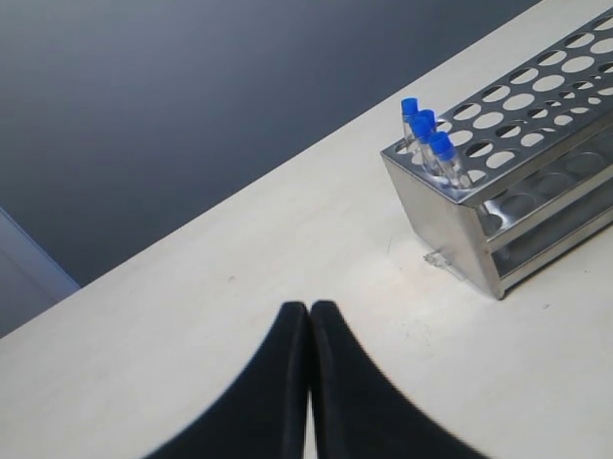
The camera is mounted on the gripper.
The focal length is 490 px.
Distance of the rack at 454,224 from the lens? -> Approximately 33.7 cm.
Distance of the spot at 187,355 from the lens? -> Approximately 47.3 cm.
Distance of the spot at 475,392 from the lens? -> Approximately 30.6 cm.
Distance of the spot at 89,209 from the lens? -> Approximately 103.5 cm.
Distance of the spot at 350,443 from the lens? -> Approximately 6.6 cm.
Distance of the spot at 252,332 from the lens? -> Approximately 45.5 cm.
